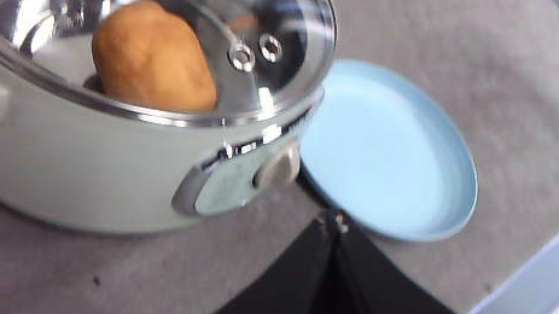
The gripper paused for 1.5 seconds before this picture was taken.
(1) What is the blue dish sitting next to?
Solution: The blue dish is next to a large metallic-looking pot.
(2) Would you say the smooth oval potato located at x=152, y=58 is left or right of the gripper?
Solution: Left
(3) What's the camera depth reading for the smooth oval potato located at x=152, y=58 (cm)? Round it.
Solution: 33 centimeters
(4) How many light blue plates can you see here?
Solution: One
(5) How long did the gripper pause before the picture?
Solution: 1.5 seconds
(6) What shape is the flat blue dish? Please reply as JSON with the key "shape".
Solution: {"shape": "round"}
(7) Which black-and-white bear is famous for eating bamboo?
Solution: The giant panda
